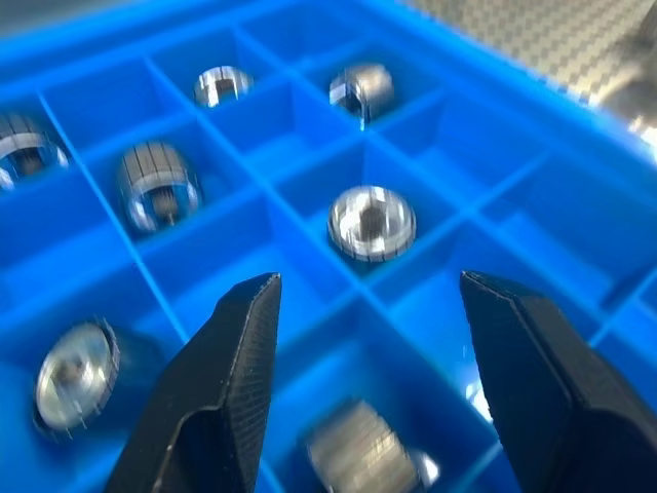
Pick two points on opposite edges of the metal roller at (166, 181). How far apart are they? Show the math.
Actual size ≈ 2.9 cm
Opposite edges: (123, 196), (193, 173)
Size in the image = √((193 - 123)² + (196 - 173)²) = 74 px
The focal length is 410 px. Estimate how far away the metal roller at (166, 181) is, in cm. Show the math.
Depth = focal length · actual size / size in the image = 410 · 2.9 / 74 = 16.1 cm
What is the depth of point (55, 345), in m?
0.13
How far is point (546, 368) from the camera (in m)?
0.07
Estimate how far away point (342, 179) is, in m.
0.18
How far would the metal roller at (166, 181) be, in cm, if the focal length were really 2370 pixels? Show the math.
Depth = focal length · actual size / size in the image = 2370 · 2.9 / 74 = 92.9 cm
